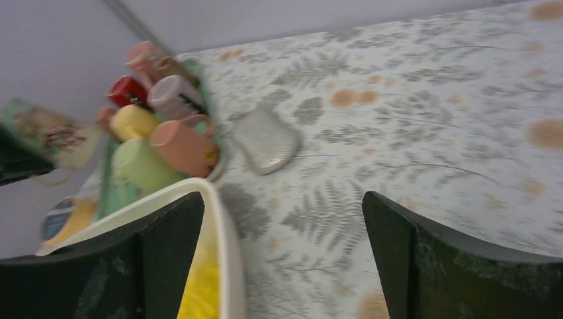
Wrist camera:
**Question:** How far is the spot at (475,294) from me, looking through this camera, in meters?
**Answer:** 0.063

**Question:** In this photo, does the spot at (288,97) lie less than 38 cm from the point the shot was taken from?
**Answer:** no

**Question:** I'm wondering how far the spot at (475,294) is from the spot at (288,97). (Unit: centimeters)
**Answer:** 49.0

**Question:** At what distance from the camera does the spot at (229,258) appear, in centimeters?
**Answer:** 31.9

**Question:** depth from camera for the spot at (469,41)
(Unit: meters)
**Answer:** 0.413

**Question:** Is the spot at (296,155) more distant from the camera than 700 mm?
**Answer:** no

